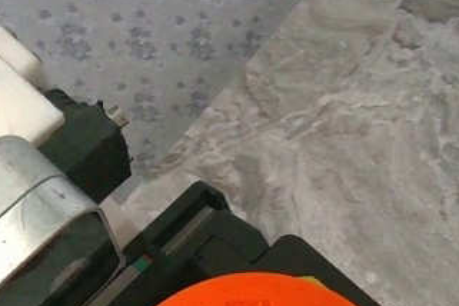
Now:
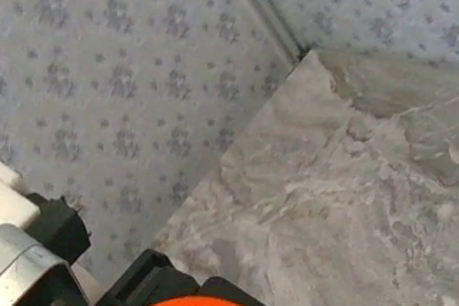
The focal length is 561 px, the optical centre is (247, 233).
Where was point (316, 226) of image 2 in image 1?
[353, 145]
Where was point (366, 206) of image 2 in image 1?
[413, 124]
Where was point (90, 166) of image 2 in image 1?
[100, 67]
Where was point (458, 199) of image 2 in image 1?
out of view
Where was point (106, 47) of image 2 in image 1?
out of view
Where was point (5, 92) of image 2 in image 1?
out of view
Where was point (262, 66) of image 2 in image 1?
out of view
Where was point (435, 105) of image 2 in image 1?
out of view
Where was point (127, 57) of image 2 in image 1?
out of view
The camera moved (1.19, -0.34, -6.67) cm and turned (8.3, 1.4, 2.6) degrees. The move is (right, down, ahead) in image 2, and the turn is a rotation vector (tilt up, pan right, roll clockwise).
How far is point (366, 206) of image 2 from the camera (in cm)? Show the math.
Match in image 1: (413, 124)
Lens distortion: small
Without the rotation = (413, 124) rotated by (-8.3, -1.4, -2.6) degrees = (392, 200)
Parallax in x = 392 - 366 = 26 px
Pixels from centre = 392 - 247 = 145 px
Depth = (focal length · move right - pixels from centre · move ahead) / parallax = (561 · 1.19 - 145 · (-6.67)) / 26 = (667.59 - (-967.15)) / 26 = 1634.74 / 26 = 62.9 cm
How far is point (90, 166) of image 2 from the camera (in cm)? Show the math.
Match in image 1: (100, 67)
Lens distortion: small
Without the rotation = (100, 67) rotated by (-8.3, -1.4, -2.6) degrees = (85, 158)
Parallax in y = 158 - 166 = -8 px, too small to triangulate
Depth by eye ≈ 79.1 cm
